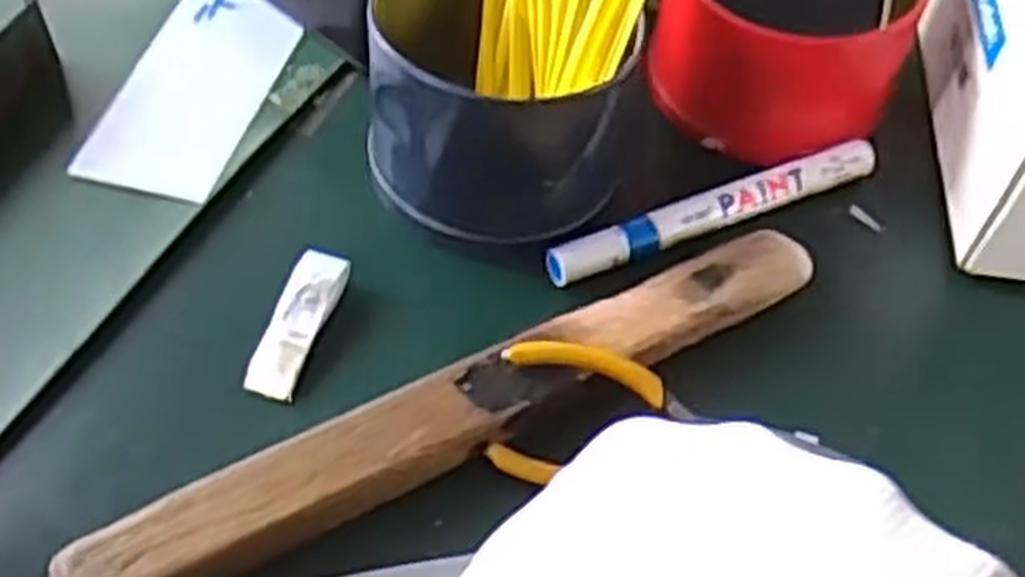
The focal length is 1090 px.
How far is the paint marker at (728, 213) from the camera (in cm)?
42.4
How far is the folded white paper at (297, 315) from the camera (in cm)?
39.3
